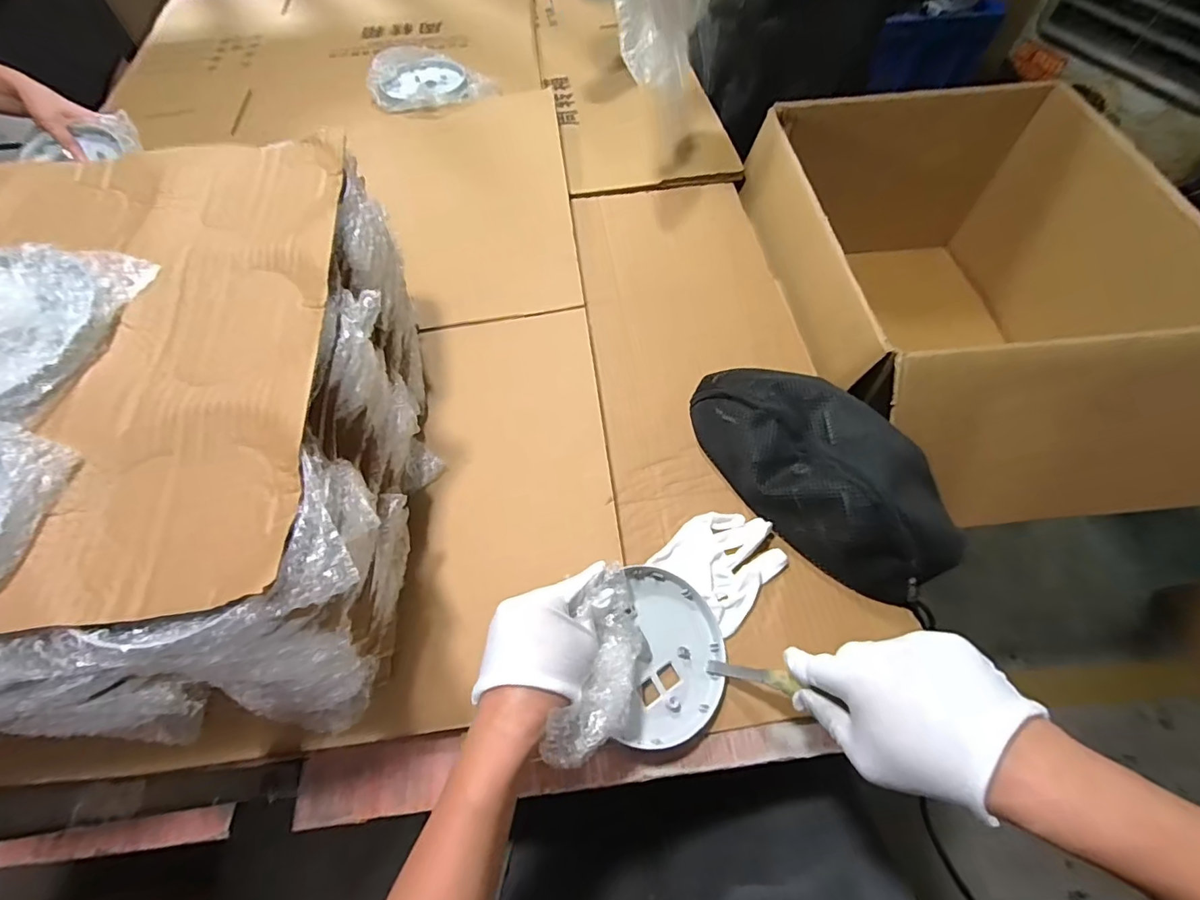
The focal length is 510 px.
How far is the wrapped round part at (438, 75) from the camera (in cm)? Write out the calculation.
Edges: (366, 84), (494, 85)
True size: about 20.7 cm
Size in the image = sqrt((494 - 366)^2 + (85 - 84)^2) = 128 px
Depth = focal length * true size / size in the image = 510 * 20.7 / 128 = 82.5 cm
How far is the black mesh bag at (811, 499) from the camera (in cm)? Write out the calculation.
Edges: (712, 373), (936, 577)
True size: about 29.0 cm
Size in the image = sqrt((936 - 712)^2 + (577 - 373)^2) = 303 px
Depth = focal length * true size / size in the image = 510 * 29.0 / 303 = 48.8 cm
